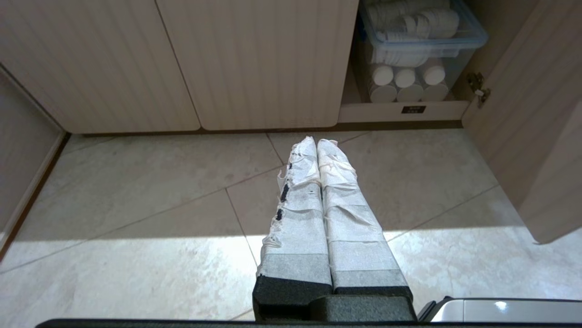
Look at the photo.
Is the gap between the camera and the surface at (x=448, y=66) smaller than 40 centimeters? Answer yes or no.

No

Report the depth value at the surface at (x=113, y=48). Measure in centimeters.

67.1 centimeters

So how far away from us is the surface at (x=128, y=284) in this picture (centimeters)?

69.7 centimeters

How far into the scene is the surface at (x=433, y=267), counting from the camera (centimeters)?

71.9 centimeters

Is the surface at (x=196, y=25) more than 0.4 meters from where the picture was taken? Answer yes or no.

Yes

